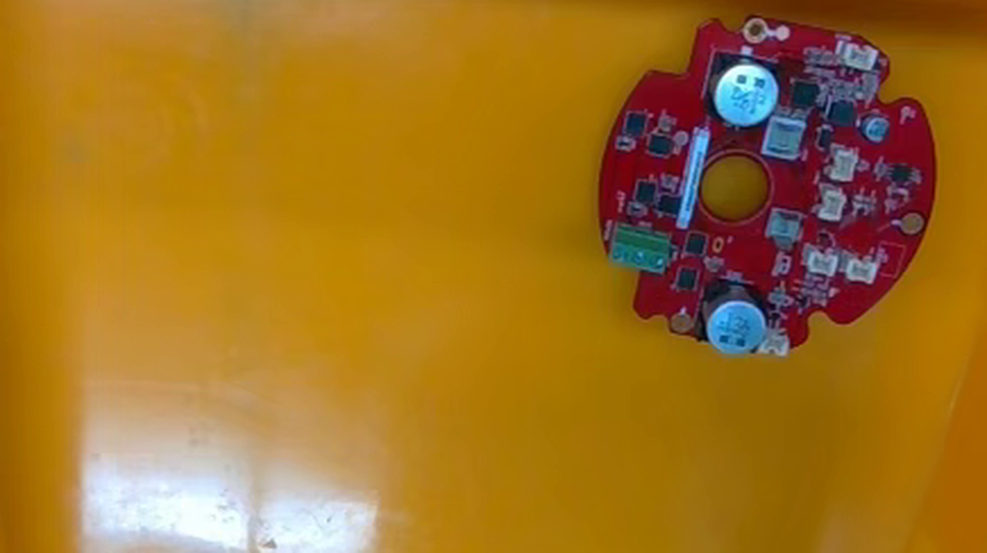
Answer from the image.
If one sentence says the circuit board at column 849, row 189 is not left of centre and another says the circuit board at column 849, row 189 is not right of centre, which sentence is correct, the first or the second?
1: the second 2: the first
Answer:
2
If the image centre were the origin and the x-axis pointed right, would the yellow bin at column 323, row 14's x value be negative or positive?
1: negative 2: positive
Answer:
1
